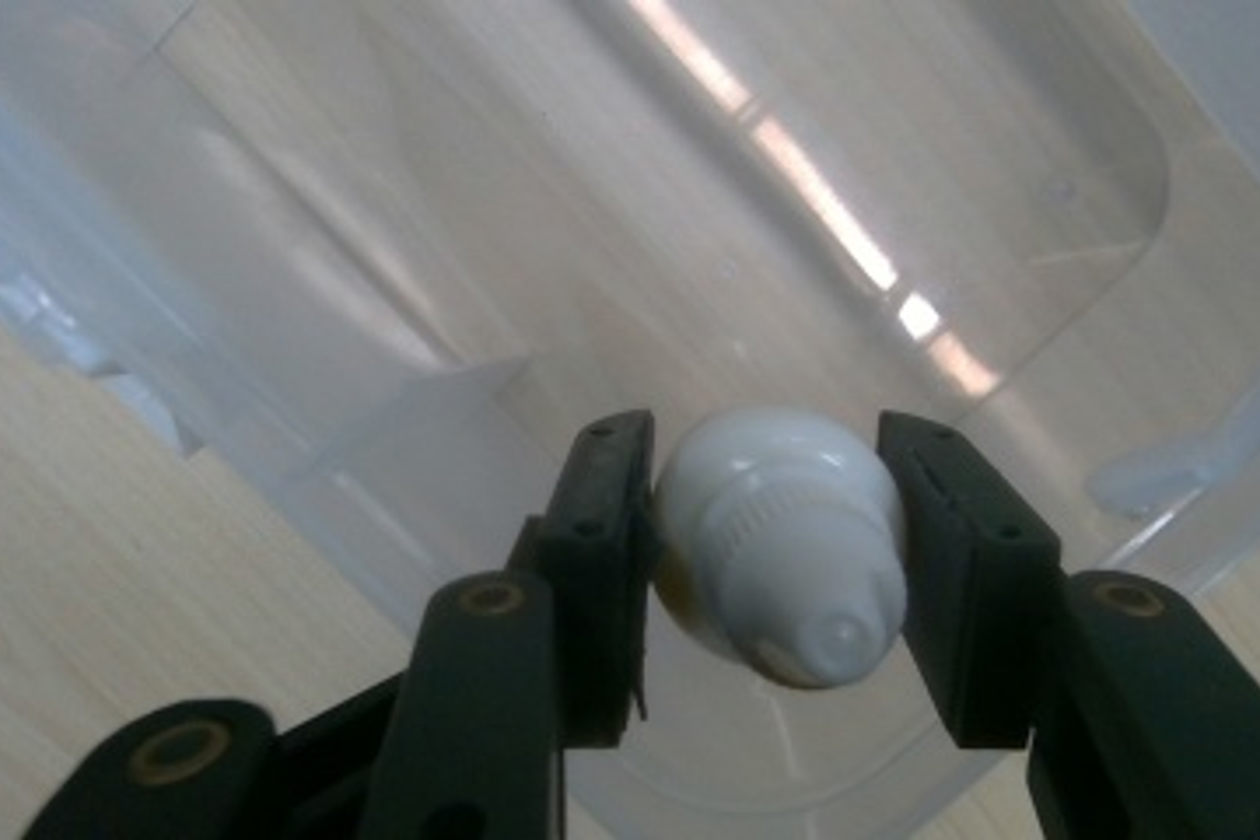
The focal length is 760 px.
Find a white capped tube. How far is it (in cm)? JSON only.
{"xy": [778, 540], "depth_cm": 7.6}
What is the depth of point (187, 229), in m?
0.198
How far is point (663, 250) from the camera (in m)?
0.200
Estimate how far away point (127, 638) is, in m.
0.215
